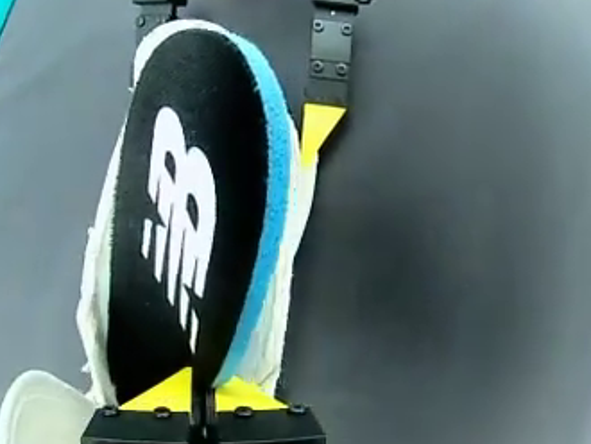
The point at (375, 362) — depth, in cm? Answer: 20.9
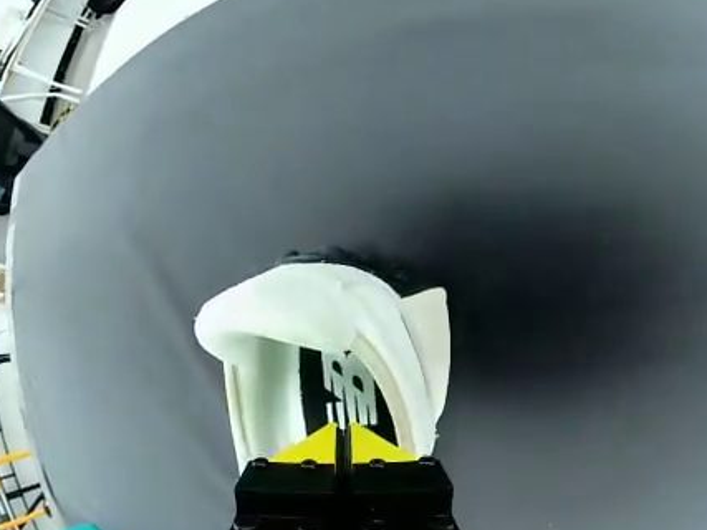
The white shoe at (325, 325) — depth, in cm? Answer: 10.2
